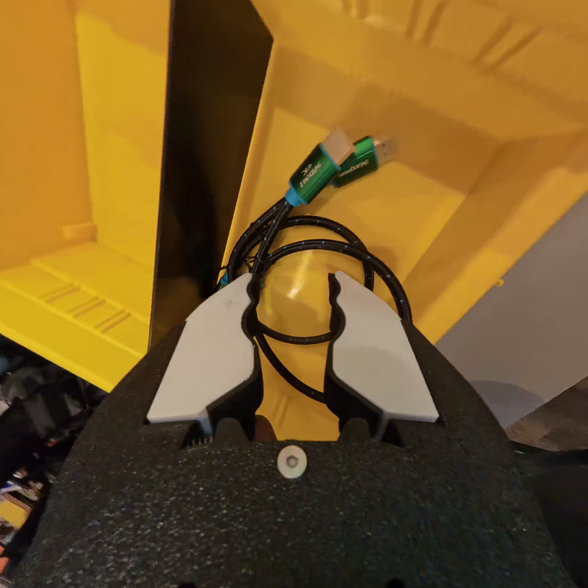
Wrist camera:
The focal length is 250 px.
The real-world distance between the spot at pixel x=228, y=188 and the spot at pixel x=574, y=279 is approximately 8.3 inches.
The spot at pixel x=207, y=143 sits 4.5 inches from the camera.
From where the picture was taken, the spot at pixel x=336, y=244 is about 5.6 inches away.
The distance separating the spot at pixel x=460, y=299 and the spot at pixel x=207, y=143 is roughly 5.6 inches.
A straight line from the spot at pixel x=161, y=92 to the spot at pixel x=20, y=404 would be 76.8 inches long.
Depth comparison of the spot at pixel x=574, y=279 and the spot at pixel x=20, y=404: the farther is the spot at pixel x=20, y=404.
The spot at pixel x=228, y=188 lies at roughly 6.0 inches from the camera.
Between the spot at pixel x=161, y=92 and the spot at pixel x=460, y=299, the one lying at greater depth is the spot at pixel x=161, y=92.
